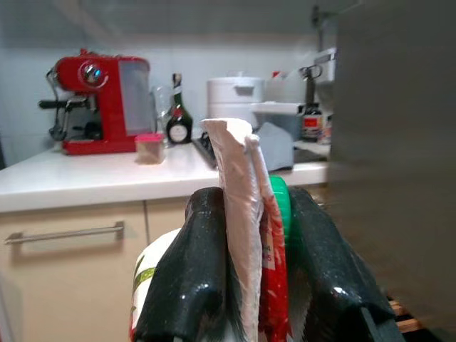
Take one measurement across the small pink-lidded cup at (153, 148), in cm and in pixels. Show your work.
Physical span ≈ 6.8 cm
Edges: (136, 149), (164, 148)
Span in the image = √((164 - 136)² + (149 - 148)²) = 28 px
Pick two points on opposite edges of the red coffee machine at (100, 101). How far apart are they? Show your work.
Physical span ≈ 33.3 cm
Edges: (38, 105), (152, 98)
Span in the image = √((152 - 38)² + (105 - 98)²) = 114 px
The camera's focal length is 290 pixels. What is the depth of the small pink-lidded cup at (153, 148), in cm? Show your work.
Depth = focal length × physical span / span in the image = 290 × 6.8 / 28 = 70.4 cm
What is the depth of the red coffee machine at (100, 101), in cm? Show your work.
Depth = focal length × physical span / span in the image = 290 × 33.3 / 114 = 84.7 cm
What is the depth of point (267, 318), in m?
0.07
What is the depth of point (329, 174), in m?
0.60
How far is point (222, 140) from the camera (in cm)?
6.8
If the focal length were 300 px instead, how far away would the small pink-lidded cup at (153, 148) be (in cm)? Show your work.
Depth = focal length × physical span / span in the image = 300 × 6.8 / 28 = 72.9 cm
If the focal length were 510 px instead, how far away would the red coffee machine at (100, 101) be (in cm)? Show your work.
Depth = focal length × physical span / span in the image = 510 × 33.3 / 114 = 149.0 cm
